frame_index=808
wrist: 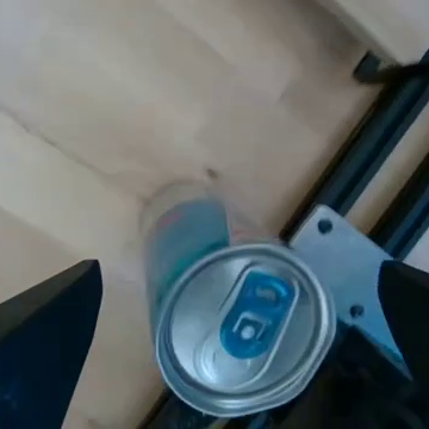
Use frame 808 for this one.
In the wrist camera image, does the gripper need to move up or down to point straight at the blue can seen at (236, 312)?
Shift down.

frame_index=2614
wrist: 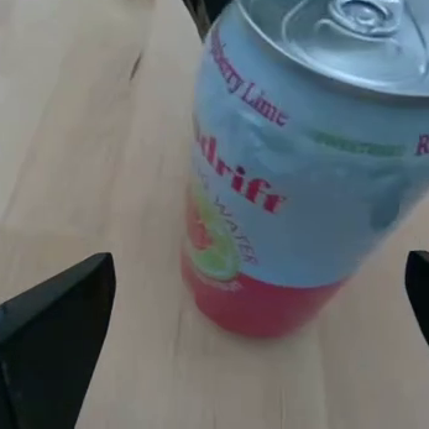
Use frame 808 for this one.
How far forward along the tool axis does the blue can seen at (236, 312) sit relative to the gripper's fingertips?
I'd say 14 mm.

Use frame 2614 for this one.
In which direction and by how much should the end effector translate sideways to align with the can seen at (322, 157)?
Best guess: 11 mm to the right.

